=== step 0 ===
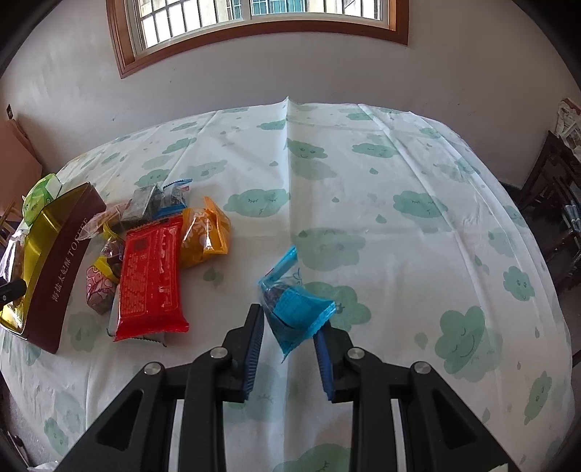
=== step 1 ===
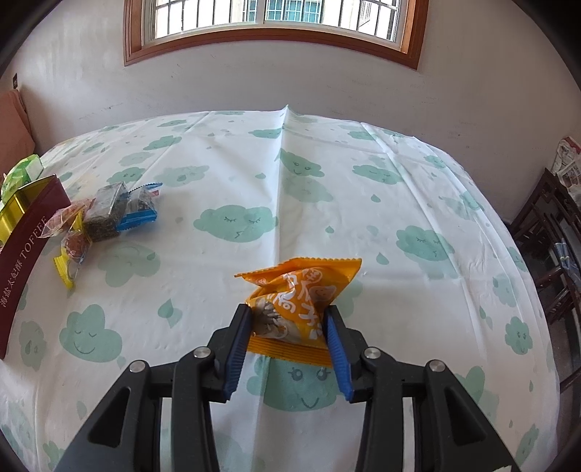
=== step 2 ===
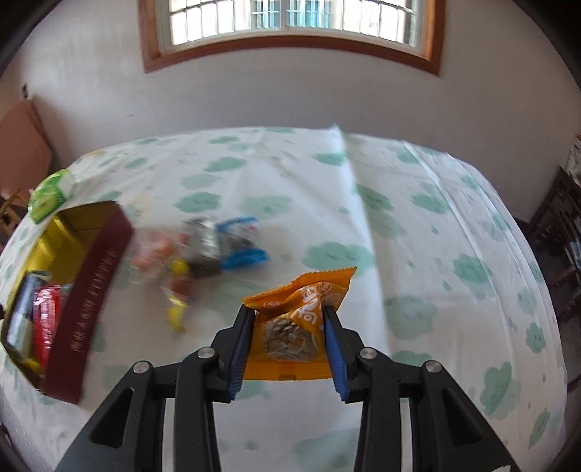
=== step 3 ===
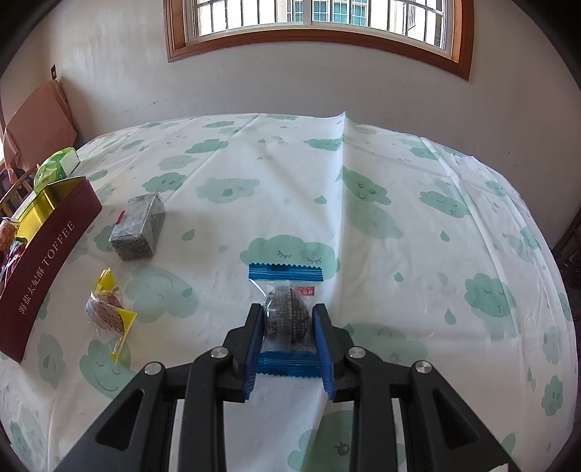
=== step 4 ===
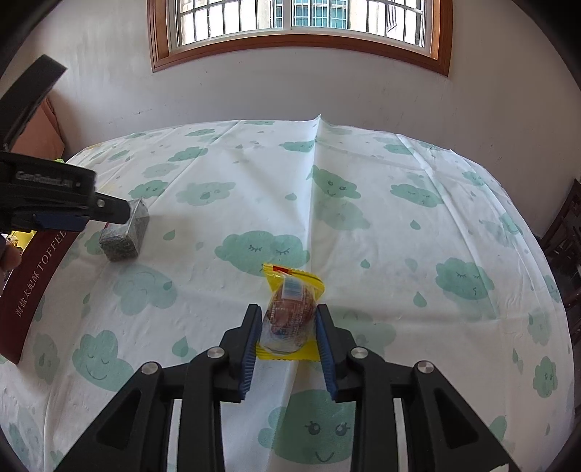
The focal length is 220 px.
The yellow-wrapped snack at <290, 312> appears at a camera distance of 10.5 centimetres.
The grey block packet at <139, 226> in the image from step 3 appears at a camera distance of 14.6 centimetres.
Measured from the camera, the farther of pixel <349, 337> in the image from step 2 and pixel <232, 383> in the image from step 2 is pixel <349, 337> in the image from step 2.
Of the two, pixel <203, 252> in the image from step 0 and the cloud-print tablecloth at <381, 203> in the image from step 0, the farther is the cloud-print tablecloth at <381, 203> in the image from step 0.
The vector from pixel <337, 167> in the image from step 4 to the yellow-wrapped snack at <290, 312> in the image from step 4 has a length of 21.3 centimetres.
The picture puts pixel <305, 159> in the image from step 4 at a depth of 27.5 centimetres.
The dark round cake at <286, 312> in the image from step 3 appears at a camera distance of 10.6 centimetres.
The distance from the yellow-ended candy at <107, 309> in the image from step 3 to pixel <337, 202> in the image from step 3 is 19.9 centimetres.
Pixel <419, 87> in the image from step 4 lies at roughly 68.3 centimetres from the camera.
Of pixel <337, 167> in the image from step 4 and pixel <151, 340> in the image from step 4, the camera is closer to pixel <151, 340> in the image from step 4.
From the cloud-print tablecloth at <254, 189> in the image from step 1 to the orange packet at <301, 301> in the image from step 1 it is 14.5 centimetres.
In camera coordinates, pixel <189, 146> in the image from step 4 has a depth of 32.8 centimetres.
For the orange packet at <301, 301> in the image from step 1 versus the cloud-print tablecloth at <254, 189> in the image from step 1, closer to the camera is the orange packet.
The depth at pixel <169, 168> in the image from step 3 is 25.9 centimetres.
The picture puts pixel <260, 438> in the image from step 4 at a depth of 8.4 centimetres.
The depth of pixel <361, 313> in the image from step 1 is 13.8 centimetres.
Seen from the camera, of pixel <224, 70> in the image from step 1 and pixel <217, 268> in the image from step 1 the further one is pixel <224, 70> in the image from step 1.
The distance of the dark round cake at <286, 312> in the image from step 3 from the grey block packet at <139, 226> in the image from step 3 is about 13.0 centimetres.
